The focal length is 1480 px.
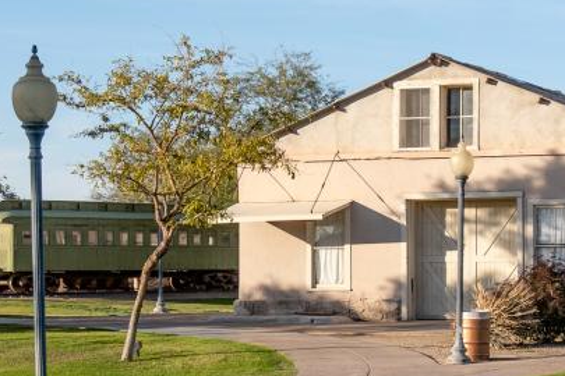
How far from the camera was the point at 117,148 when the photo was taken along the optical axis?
25446 mm

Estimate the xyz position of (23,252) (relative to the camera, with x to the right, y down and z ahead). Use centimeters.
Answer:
(-894, 226, 5193)

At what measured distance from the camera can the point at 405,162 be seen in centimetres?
3299

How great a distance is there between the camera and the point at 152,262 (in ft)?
84.4

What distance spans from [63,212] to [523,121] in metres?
24.2

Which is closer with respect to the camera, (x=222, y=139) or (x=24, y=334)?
(x=222, y=139)

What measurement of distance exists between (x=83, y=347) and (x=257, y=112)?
3038 centimetres

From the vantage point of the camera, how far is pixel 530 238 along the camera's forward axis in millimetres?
31782

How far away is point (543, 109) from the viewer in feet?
105

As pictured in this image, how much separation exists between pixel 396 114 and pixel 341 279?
156 inches

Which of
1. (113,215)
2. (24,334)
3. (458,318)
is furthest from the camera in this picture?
(113,215)

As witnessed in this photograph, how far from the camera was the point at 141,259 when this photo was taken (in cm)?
5535

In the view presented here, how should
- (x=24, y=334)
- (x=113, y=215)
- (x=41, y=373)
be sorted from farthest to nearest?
(x=113, y=215), (x=24, y=334), (x=41, y=373)

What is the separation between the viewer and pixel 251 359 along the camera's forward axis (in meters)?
23.9

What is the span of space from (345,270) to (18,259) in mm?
21219

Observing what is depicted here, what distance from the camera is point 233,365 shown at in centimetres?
2351

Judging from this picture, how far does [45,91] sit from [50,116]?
0.22m

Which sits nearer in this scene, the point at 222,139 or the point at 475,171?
the point at 222,139

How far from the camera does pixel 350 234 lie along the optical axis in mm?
33607

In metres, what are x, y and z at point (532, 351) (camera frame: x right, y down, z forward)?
(4.22, 2.76, 24.80)

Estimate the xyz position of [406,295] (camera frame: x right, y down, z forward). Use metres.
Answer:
(2.76, 2.40, 32.90)

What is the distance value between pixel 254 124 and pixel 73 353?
5.86m
